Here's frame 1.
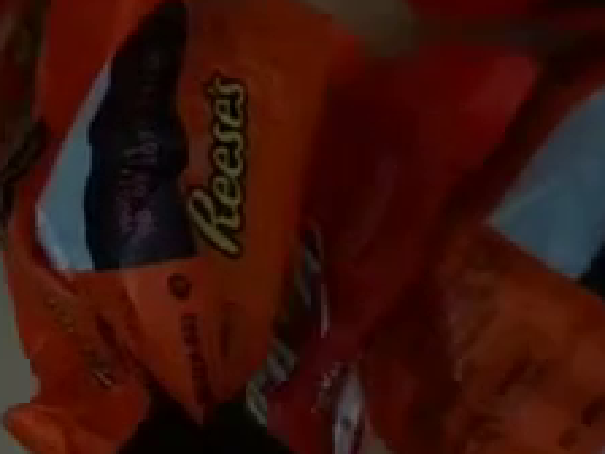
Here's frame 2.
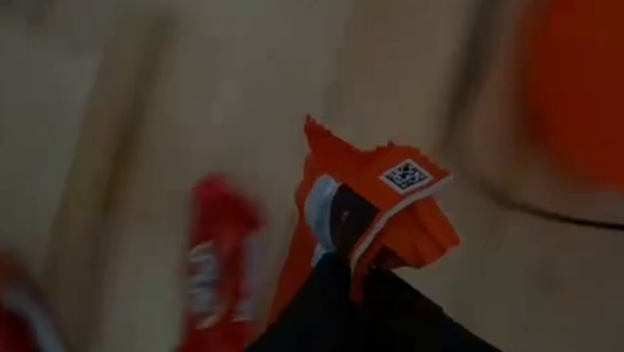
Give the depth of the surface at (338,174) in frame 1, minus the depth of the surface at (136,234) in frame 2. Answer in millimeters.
-57
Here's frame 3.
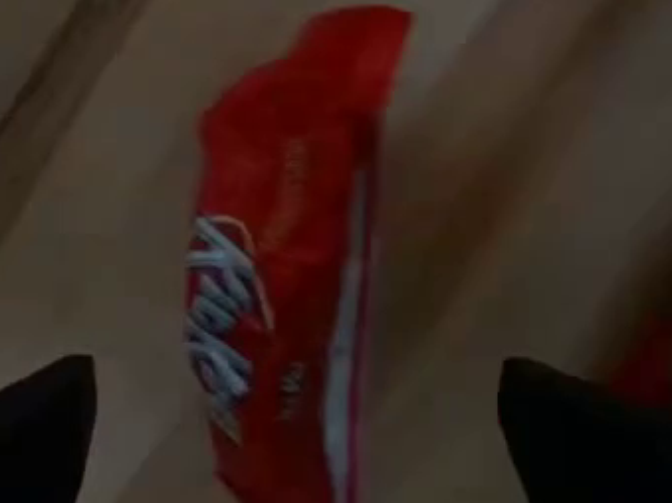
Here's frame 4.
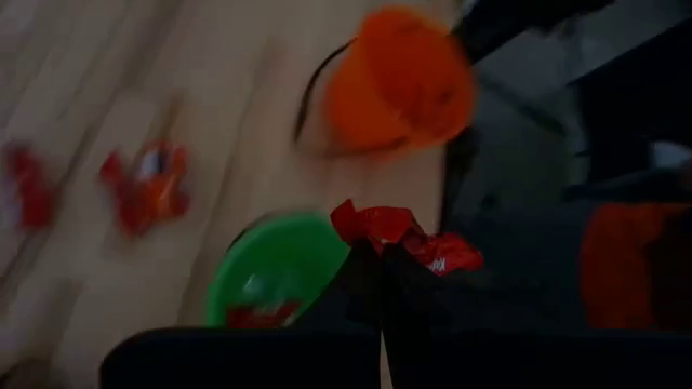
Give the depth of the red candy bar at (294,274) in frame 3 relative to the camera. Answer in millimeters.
90
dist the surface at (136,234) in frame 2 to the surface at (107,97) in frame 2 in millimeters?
55
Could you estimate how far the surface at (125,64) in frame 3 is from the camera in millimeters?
101
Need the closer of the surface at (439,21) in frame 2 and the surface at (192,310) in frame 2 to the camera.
surface at (192,310) in frame 2
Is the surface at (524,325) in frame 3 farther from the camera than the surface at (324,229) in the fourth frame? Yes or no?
No.
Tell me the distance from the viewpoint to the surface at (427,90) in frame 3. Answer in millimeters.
109
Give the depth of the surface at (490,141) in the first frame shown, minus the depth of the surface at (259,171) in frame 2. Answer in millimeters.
-80
